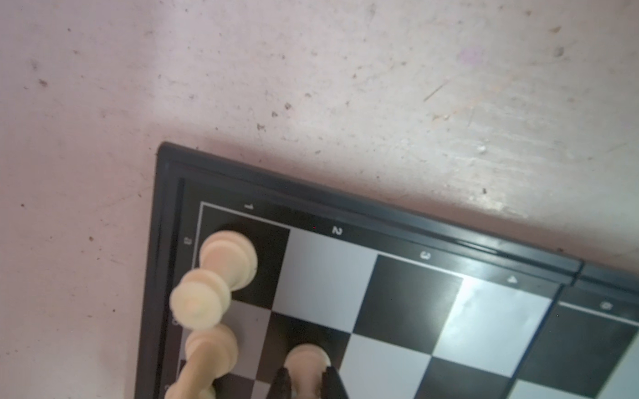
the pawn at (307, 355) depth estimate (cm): 9.7
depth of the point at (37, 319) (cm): 12.3
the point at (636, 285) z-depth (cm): 9.1
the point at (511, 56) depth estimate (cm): 10.0
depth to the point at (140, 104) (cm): 10.3
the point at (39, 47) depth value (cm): 9.9
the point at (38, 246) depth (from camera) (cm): 11.6
